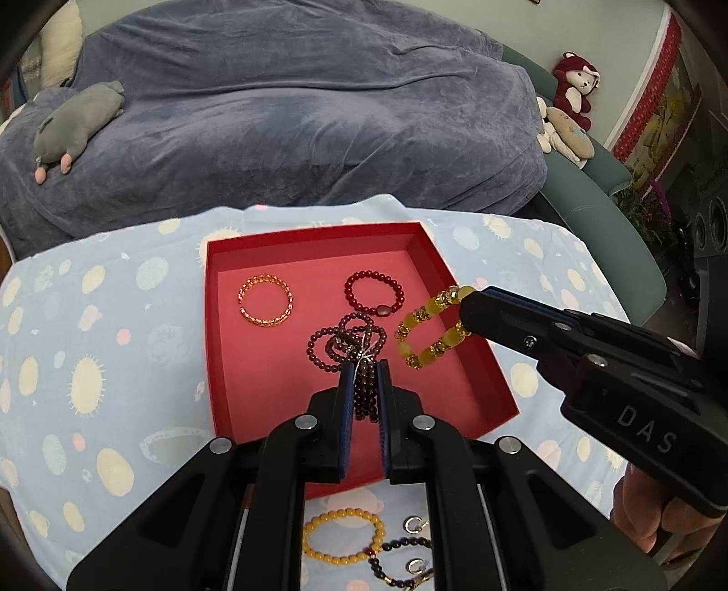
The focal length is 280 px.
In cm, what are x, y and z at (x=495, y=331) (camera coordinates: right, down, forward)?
(5.4, 1.5, 10.7)

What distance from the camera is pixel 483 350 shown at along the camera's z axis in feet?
0.817

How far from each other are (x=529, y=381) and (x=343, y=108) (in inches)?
33.94

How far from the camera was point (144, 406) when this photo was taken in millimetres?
184

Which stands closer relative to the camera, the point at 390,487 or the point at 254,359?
the point at 390,487

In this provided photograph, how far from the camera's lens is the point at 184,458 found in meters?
0.172

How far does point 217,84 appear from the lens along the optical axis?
2.309 feet

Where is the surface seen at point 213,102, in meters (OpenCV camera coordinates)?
(-0.498, -0.633, 0.657)

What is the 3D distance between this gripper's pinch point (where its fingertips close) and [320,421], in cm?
5.3

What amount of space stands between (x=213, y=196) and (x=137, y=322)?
21.79 inches

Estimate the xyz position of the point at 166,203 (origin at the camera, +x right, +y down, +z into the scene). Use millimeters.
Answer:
(-553, -257, 607)

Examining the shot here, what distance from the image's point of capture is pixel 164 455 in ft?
0.546

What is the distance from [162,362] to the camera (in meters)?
0.213

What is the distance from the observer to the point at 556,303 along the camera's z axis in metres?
0.377

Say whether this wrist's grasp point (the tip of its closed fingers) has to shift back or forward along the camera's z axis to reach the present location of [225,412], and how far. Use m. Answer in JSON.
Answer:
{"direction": "forward", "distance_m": 0.066}

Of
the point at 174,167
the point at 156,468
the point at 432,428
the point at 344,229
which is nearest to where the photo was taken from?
the point at 432,428

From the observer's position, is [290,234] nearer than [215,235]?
Yes

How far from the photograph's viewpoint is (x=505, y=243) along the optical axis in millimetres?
432

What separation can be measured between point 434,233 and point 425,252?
0.296ft

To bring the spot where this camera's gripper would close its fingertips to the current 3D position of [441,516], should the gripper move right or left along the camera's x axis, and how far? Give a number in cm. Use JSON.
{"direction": "right", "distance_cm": 1.7}

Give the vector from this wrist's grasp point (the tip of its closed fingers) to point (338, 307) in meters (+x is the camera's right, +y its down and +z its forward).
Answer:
(-0.027, -0.023, 0.162)

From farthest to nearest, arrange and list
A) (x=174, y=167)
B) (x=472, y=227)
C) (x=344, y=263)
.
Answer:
(x=174, y=167) → (x=472, y=227) → (x=344, y=263)

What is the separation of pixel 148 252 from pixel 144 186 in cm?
48.5

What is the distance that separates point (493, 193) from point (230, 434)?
1.105 meters

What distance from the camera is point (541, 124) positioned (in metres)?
0.990

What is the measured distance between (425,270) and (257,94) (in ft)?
2.797

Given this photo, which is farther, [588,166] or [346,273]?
[588,166]
